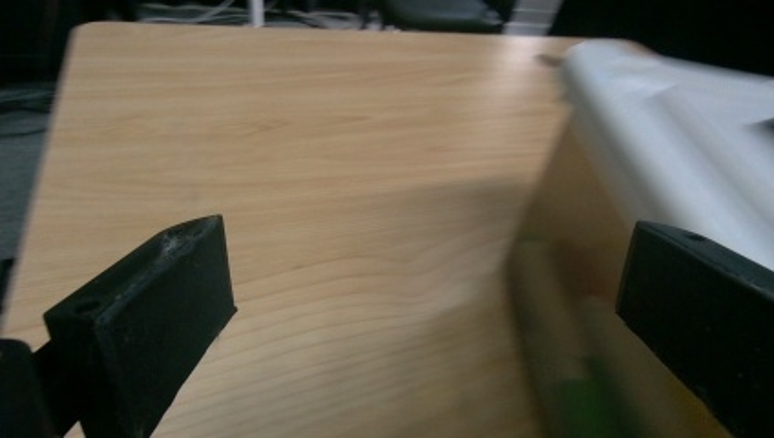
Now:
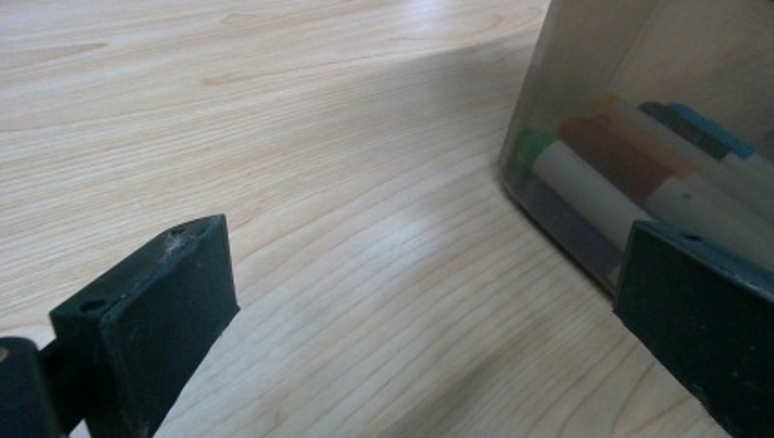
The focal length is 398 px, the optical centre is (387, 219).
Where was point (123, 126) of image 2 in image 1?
[386, 166]
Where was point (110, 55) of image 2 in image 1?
[368, 123]
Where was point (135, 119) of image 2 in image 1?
[392, 163]
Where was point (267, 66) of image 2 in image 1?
[457, 143]
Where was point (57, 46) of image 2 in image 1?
[340, 114]
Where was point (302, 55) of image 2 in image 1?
[476, 140]
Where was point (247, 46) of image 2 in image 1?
[443, 129]
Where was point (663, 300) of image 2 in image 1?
on the gripper
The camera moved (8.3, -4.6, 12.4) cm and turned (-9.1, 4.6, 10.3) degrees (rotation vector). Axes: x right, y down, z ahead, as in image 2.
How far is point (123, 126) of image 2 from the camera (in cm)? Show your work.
Match in image 1: (386, 166)
Lens distortion: small
Without the rotation = (386, 166) rotated by (9.1, -4.6, -10.3) degrees = (338, 104)
Shift in x = 338 - 123 = 215 px
Pixels from centre = 338 - 387 = -49 px
Depth = (focal length * move right - pixels from centre * move ahead) / shift = (398 * 8.3 - (-49) * 12.4) / 215 = (3303.4 - (-607.6)) / 215 = 3911 / 215 = 18.2 cm
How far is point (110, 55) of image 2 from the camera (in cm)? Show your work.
Match in image 1: (368, 123)
Lens distortion: small
Without the rotation = (368, 123) rotated by (9.1, -4.6, -10.3) degrees = (310, 60)
Shift in x = 310 - 110 = 200 px
Pixels from centre = 310 - 387 = -77 px
Depth = (focal length * move right - pixels from centre * move ahead) / shift = (398 * 8.3 - (-77) * 12.4) / 200 = (3303.4 - (-954.8)) / 200 = 4258.2 / 200 = 21.3 cm
